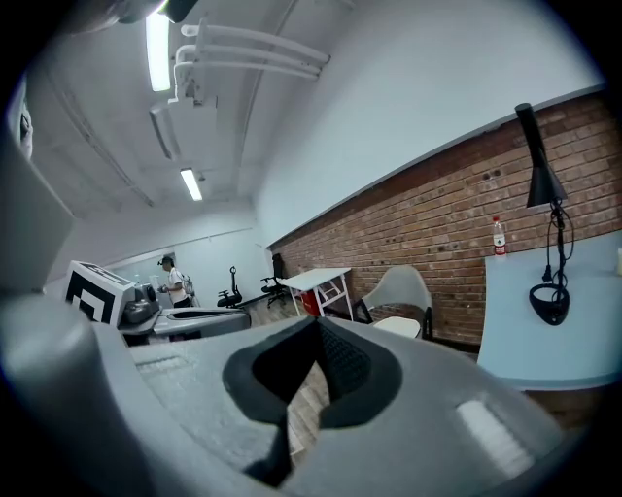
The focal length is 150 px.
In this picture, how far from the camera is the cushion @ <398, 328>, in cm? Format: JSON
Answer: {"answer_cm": 77.7}
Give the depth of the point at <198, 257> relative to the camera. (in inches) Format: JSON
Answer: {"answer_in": 132.2}
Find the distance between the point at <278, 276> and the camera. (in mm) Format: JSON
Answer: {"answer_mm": 3402}
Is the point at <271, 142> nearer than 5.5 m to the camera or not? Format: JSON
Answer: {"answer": true}
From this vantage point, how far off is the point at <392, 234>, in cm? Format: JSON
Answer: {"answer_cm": 109.3}
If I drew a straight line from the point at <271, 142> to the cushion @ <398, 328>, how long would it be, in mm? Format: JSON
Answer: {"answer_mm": 3014}
